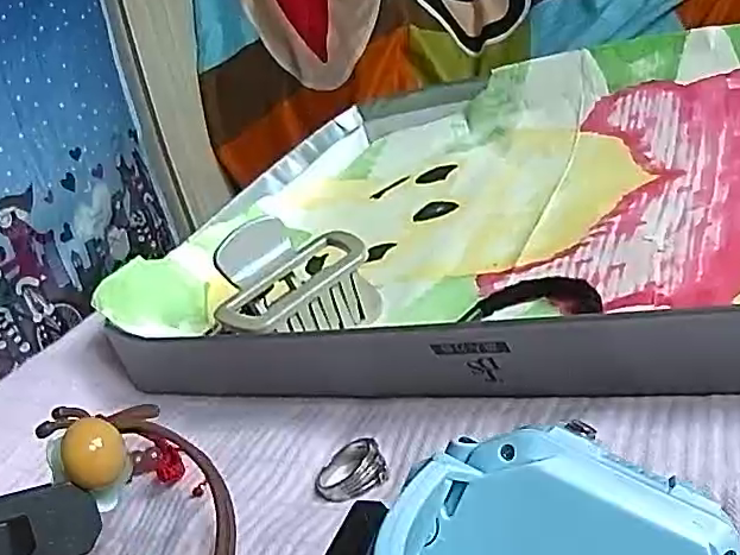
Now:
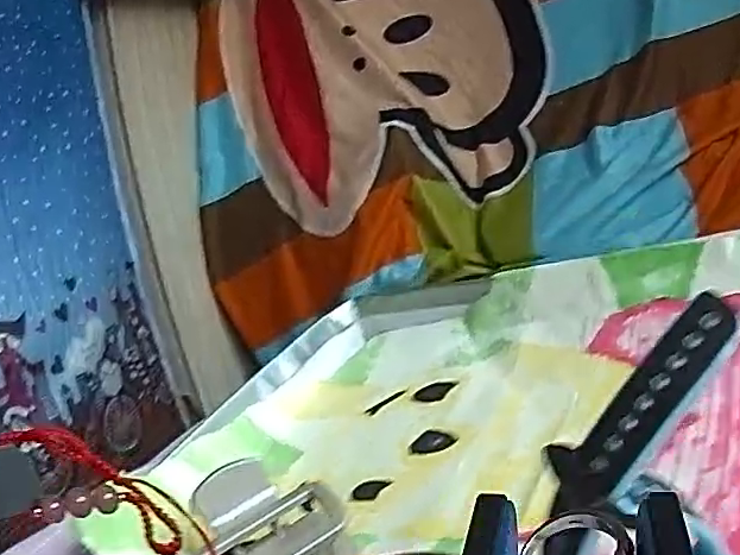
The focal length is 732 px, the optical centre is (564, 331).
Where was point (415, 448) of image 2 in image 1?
[417, 217]
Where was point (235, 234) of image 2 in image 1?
[235, 98]
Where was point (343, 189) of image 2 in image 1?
[342, 44]
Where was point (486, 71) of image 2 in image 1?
out of view
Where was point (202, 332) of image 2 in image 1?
[206, 190]
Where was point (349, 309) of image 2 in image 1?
[353, 115]
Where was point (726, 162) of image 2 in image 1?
[721, 4]
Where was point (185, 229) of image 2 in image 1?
[185, 93]
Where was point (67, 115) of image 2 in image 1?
out of view
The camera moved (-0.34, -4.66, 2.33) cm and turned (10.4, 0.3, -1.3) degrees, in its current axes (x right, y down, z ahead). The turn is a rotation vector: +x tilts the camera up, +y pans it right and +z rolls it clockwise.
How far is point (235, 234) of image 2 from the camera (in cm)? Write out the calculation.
In image 1: (235, 98)
Lens distortion: too large to triangulate
Depth by eye: about 130.6 cm
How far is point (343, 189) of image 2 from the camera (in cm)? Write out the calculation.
In image 1: (342, 44)
Lens distortion: too large to triangulate
Depth by eye: about 123.9 cm
